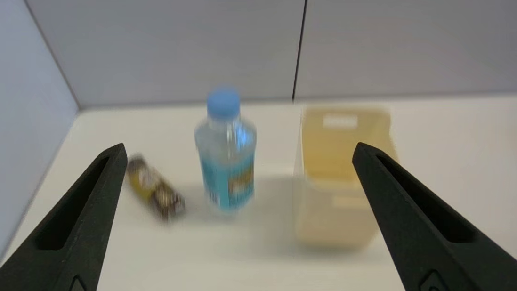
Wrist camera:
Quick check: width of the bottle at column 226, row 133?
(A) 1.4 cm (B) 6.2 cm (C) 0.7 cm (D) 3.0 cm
B
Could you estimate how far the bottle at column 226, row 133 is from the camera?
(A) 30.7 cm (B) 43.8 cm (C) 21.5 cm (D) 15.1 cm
A
